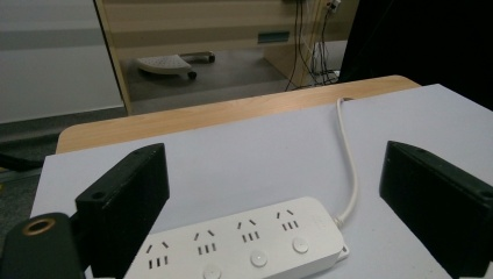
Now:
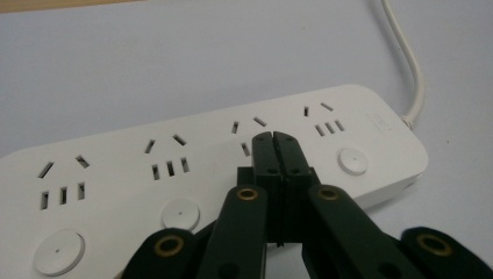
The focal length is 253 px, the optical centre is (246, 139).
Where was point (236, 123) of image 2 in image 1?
[240, 223]
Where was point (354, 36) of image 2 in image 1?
[319, 153]
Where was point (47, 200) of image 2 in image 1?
[151, 264]
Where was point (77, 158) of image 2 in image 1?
[162, 243]
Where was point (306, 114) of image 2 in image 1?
[278, 217]
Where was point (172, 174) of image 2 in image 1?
[208, 252]
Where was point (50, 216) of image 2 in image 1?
[153, 272]
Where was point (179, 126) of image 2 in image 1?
[210, 225]
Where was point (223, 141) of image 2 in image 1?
[233, 233]
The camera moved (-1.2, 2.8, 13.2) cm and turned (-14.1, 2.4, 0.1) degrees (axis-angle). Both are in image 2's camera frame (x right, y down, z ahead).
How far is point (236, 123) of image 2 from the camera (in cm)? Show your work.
In image 1: (240, 223)
Lens distortion: small
Without the rotation = (240, 223) rotated by (14.1, -2.4, -0.1) degrees = (230, 158)
Parallax in y = 158 - 123 = 35 px
Pixels from centre = 158 - 139 = 19 px
Depth = (focal length · move down - pixels from centre · move ahead) / parallax = (253 · 2.8 - 19 · 13.2) / 35 = (708.4 - 250.8) / 35 = 457.6 / 35 = 13.1 cm
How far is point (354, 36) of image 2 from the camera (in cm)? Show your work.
In image 1: (319, 153)
Lens distortion: small
Without the rotation = (319, 153) rotated by (14.1, -2.4, -0.1) degrees = (309, 90)
Parallax in y = 90 - 36 = 54 px
Pixels from centre = 90 - 139 = -49 px
Depth = (focal length · move down - pixels from centre · move ahead) / parallax = (253 · 2.8 - (-49) · 13.2) / 54 = (708.4 - (-646.8)) / 54 = 1355.2 / 54 = 25.1 cm
